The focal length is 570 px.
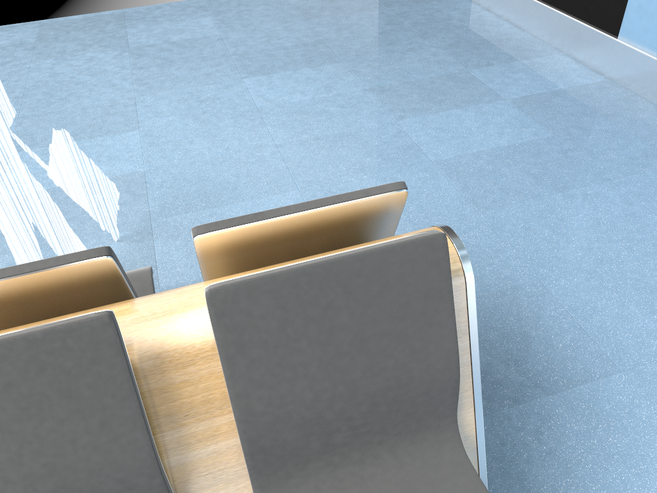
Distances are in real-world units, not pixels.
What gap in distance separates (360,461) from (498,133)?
2418 millimetres

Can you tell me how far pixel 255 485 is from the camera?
1.23 meters

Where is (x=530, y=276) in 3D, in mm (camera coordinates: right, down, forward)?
(826, 122, 2321)

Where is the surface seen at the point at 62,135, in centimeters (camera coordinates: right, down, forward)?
(-102, -42, 218)

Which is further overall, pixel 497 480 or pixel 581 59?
pixel 581 59

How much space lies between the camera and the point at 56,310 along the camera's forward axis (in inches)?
49.8

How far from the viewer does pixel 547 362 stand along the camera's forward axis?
1986 mm

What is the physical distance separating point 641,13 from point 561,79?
566 mm

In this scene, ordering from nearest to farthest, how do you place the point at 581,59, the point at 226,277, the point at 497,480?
the point at 226,277
the point at 497,480
the point at 581,59

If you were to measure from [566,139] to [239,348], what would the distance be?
2657 mm

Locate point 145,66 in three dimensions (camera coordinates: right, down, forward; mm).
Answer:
(-1360, -1340, 4238)

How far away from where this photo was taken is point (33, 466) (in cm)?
104

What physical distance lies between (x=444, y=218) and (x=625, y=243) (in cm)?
77

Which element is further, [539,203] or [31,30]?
[31,30]

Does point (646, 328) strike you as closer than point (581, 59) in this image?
Yes

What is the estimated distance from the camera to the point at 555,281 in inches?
90.3

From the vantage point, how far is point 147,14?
520 centimetres

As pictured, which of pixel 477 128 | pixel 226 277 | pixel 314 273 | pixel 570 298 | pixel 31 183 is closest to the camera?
pixel 314 273

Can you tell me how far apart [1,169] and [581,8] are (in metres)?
4.17

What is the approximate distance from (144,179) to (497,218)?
182cm

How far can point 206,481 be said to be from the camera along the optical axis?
1.24 m

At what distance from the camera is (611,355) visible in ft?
6.55

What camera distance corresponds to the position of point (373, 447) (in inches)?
50.6
